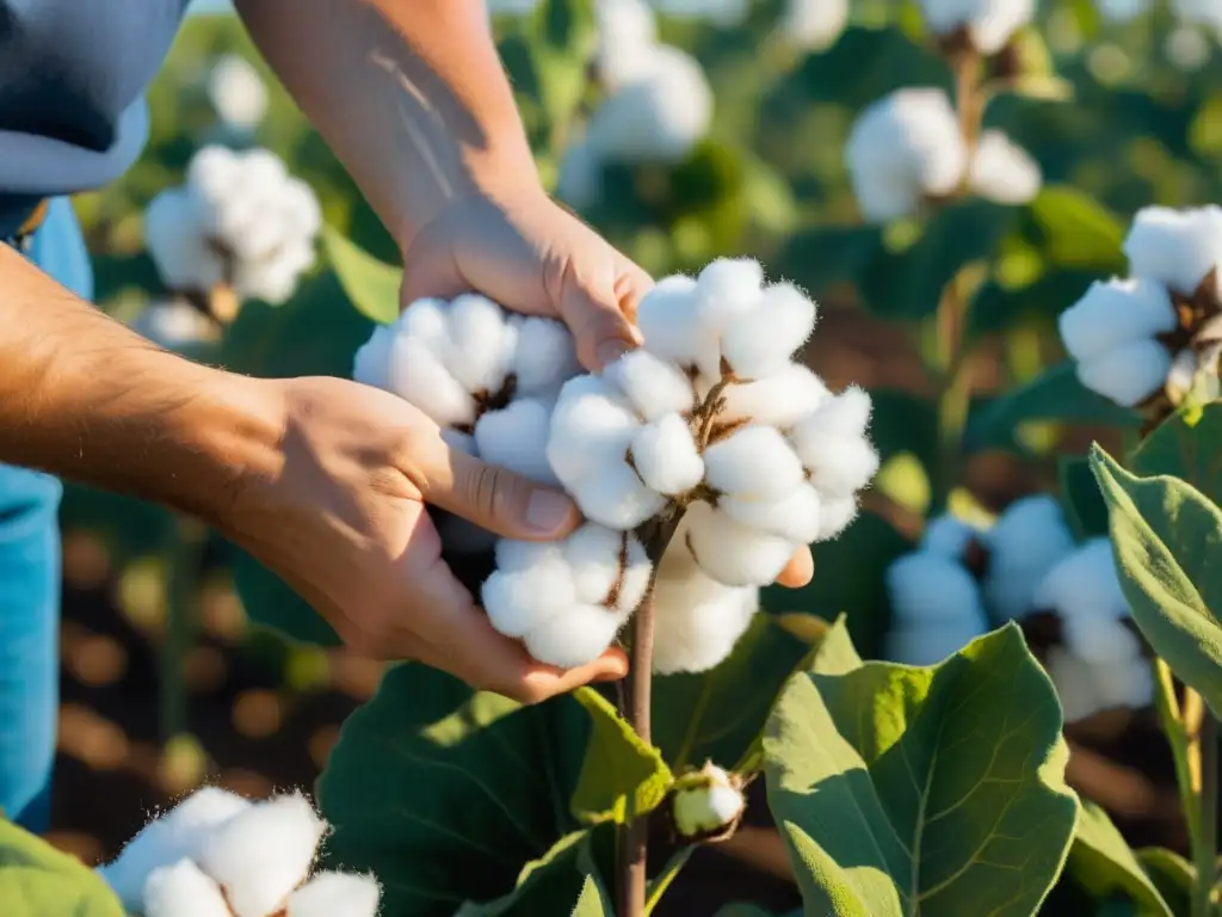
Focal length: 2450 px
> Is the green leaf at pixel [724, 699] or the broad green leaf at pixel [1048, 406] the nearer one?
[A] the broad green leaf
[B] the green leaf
B
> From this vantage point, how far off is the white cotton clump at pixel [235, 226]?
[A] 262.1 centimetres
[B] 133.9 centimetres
B
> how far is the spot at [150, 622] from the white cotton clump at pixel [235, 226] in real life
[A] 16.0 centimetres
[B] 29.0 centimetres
B
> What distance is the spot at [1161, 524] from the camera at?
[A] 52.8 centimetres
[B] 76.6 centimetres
B
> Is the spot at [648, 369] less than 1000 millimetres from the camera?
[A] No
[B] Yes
B
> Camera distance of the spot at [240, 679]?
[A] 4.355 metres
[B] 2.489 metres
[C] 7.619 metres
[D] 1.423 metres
D
